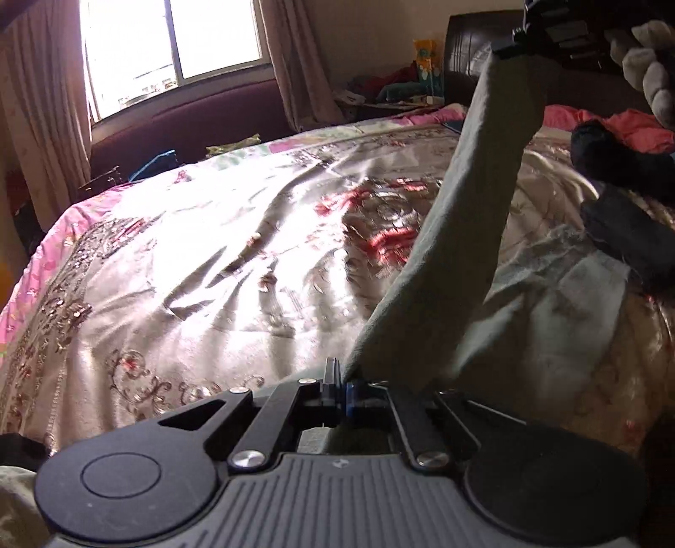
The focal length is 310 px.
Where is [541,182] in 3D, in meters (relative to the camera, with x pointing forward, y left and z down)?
(0.479, -0.383, -0.206)

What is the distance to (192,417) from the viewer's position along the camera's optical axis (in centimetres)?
7.6

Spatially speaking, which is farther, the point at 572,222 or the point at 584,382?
the point at 572,222

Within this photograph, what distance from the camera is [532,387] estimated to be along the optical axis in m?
0.211

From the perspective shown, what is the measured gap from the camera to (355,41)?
1.685 metres

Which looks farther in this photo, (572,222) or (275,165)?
(275,165)

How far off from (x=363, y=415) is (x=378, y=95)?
2.062 m

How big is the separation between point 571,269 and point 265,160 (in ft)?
2.605

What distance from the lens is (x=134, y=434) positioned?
60mm

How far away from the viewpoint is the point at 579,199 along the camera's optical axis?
1.424 ft

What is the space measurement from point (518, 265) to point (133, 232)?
69.2 centimetres

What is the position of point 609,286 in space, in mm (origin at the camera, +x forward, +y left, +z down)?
(272, -324, -6)

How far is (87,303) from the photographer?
0.367m

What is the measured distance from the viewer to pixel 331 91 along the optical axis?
183.4 centimetres

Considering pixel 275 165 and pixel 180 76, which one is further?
pixel 180 76

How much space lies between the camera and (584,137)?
48.1 cm

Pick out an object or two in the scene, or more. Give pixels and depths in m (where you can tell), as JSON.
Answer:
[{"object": "floral bedspread", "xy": [211, 252], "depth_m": 0.439}, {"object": "olive green pants", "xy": [455, 252]}]

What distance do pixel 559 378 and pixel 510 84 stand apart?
0.791 feet
